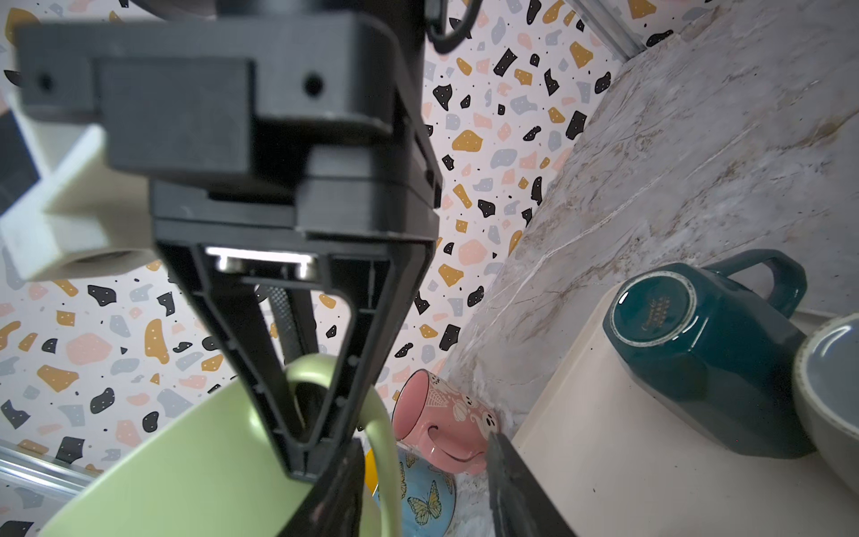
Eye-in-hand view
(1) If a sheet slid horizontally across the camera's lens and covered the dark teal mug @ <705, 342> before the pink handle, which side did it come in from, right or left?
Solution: right
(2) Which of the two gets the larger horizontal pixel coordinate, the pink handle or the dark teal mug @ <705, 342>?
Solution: the dark teal mug
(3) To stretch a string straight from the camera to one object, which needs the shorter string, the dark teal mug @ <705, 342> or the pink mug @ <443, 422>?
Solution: the dark teal mug
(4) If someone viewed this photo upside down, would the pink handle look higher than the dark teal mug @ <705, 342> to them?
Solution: yes
